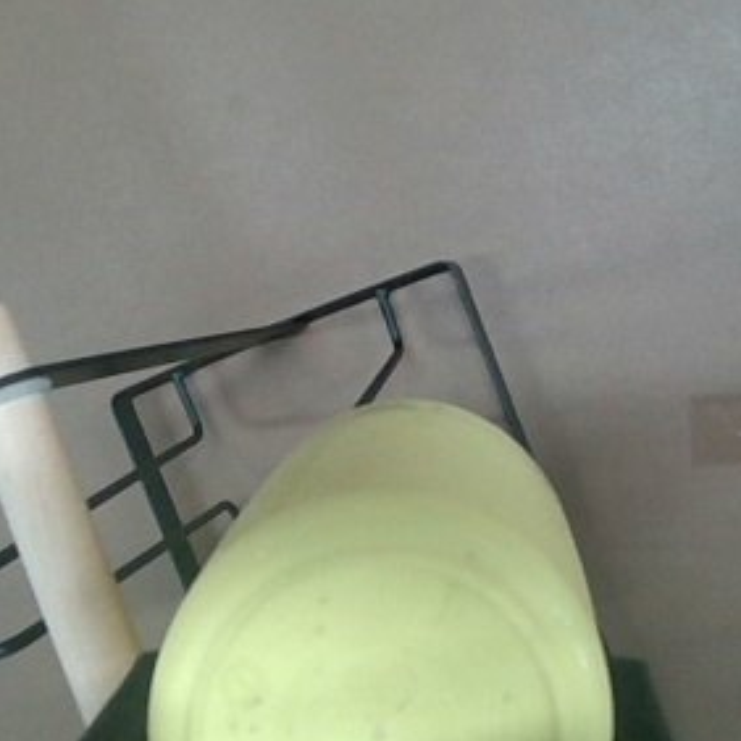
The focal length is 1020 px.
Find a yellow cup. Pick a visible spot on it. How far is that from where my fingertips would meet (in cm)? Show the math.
Where the fingertips would meet: pixel (399, 705), depth ≈ 16.4 cm
Yellow cup: pixel (382, 692), depth ≈ 12.3 cm
Forward = object depth − fingertip depth = 12.3 − 16.4 = -4.1 cm
Right of the fingertips ≈ 0.1 cm
Down from the fingertips ≈ -1.6 cm
Straight-line distance = √(forward² + right² + down²) = √((-4.1)² + 0.1² + (-1.6)²) = 4.4 cm
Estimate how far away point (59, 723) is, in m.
0.37
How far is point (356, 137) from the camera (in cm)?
34.7
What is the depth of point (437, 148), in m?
0.34
